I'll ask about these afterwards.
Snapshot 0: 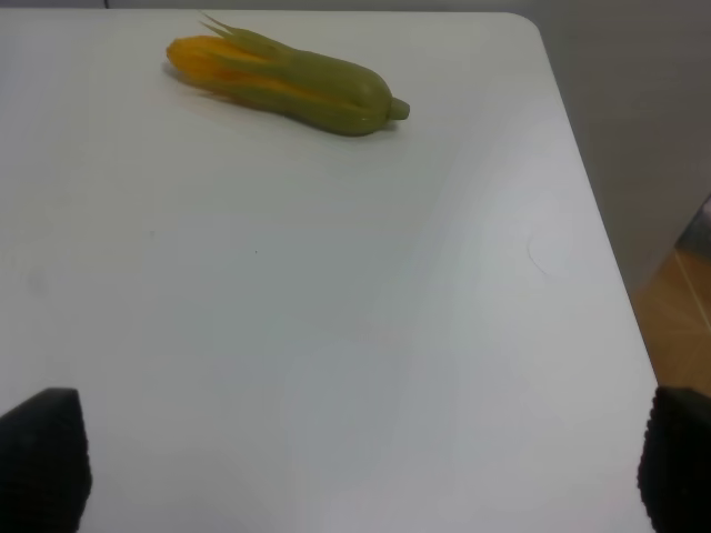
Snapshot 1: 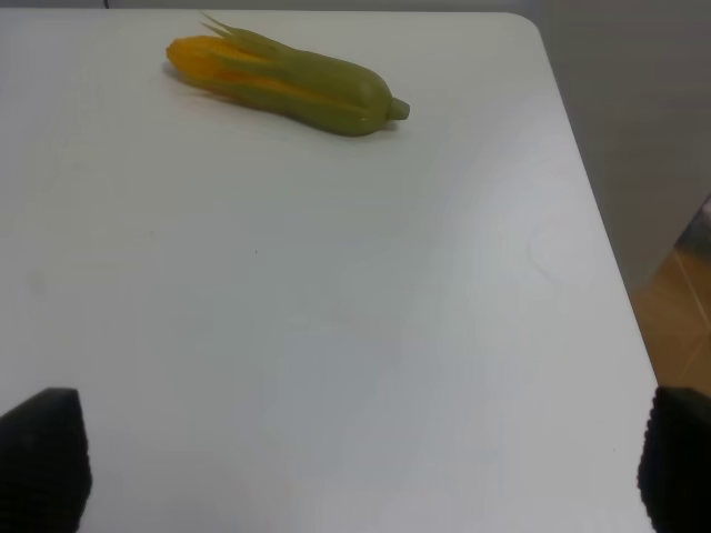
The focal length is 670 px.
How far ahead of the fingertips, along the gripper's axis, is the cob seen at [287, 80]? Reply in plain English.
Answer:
Around 43.6 cm forward.
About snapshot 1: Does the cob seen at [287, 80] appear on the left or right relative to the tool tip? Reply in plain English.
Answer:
Left, judging by the image.
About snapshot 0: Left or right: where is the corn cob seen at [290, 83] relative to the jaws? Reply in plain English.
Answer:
Easy: left.
